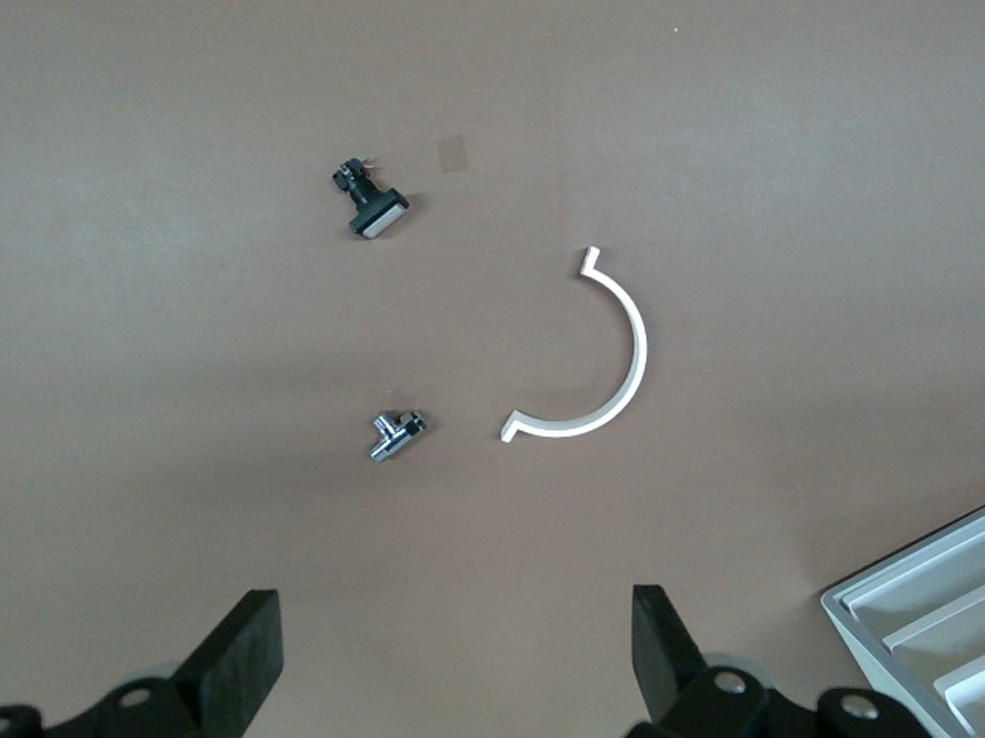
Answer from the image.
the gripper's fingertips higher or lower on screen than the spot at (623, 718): higher
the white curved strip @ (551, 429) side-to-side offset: right by 6.0 cm
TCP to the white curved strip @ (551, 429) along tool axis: 39.4 cm
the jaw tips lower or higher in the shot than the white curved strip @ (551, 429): lower
